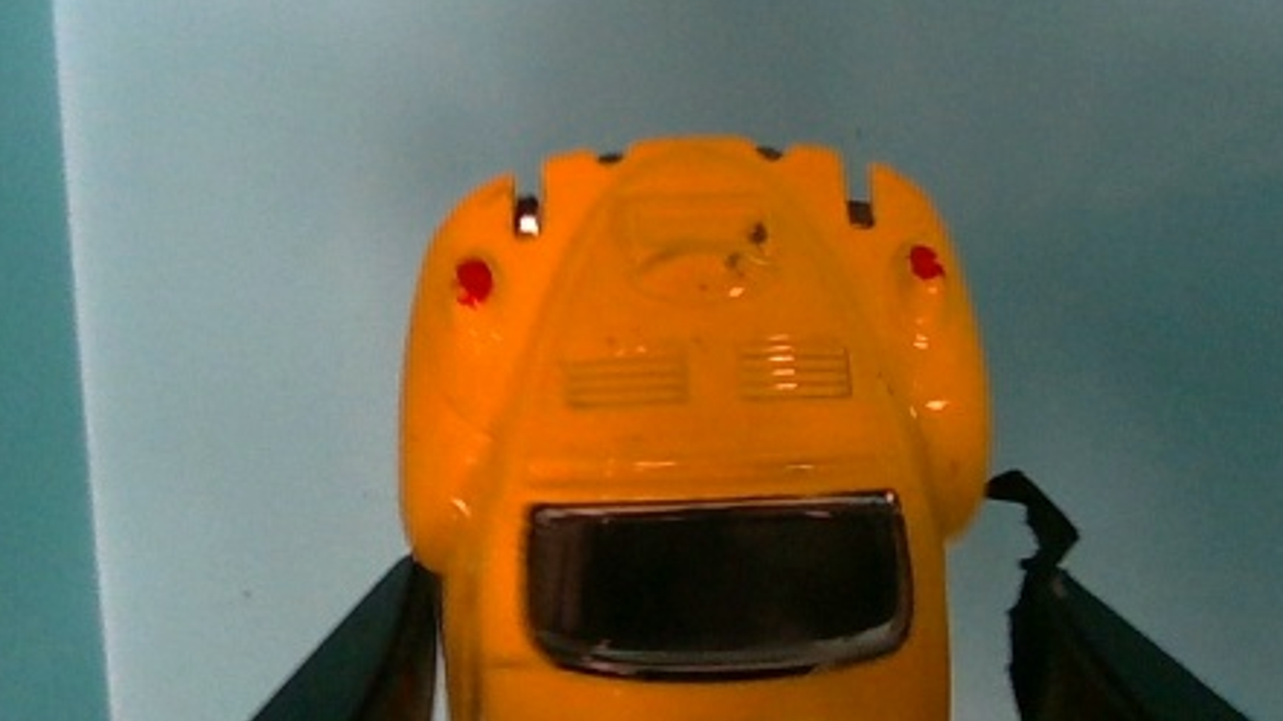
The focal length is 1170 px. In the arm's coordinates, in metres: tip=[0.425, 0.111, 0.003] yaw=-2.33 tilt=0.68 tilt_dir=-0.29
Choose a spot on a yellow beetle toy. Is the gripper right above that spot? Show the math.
Yellow beetle toy: pixel (690, 565)
Going straight down, the gripper lands at: (696, 563)
Error right in the picture ≈ 0.005 m
Error up in the picture ≈ 0.002 m
Picture right, in the arm's axes = (cos(yaw), sin(yaw)) = (cos(-2.33), sin(-2.33)) = (-0.688, -0.725)
Picture up, in the arm's axes = (-sin(yaw), cos(yaw)) = (0.725, -0.688)
Move = error right · picture right + error up · picture up = 0.005 · (-0.688, -0.725) + 0.002 · (0.725, -0.688) = (-0.002, -0.005) m
Goal = tip + move = (0.425, 0.111) + (-0.002, -0.005) = (0.423, 0.106) m
Distance to move = √((-0.002)² + (-0.005)²) = 0.005 m
Lined up (within 0.02 m)? 0.005 < 0.02, so yes
